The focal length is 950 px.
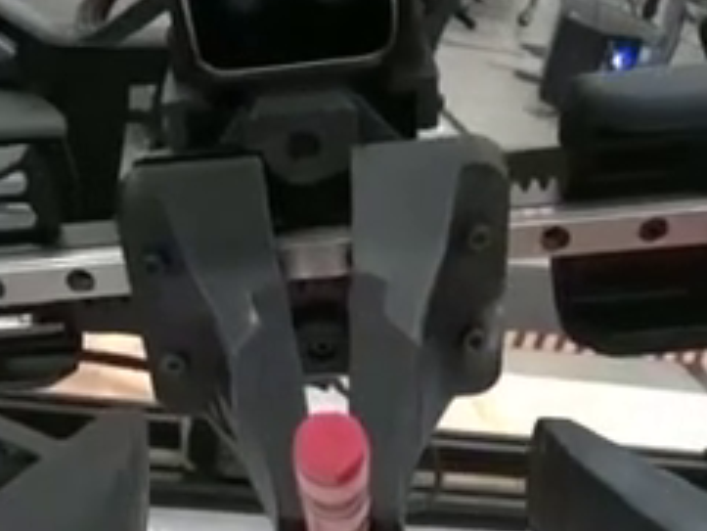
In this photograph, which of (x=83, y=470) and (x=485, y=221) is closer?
(x=83, y=470)

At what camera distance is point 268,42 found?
0.716 feet

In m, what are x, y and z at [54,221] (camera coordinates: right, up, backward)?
(-0.076, 0.011, -0.235)

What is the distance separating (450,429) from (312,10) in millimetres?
434

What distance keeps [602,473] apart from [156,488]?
439 millimetres

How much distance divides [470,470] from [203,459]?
170 millimetres

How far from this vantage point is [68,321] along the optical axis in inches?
9.30

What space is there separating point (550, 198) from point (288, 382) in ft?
0.29

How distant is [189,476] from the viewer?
1.670 ft

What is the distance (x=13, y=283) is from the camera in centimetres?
22.7

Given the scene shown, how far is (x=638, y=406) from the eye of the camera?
71.8 centimetres

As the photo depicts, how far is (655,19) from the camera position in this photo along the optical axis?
16.022 ft

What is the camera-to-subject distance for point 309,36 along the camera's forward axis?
21.9 centimetres

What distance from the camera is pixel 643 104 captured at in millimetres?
230

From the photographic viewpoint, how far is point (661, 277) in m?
0.24

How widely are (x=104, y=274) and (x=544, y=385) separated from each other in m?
0.54

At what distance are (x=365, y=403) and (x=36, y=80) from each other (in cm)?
74.9

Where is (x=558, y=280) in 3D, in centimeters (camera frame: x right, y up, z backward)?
(5.1, -0.4, -24.8)

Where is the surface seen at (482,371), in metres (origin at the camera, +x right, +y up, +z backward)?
(0.028, -0.024, -0.218)
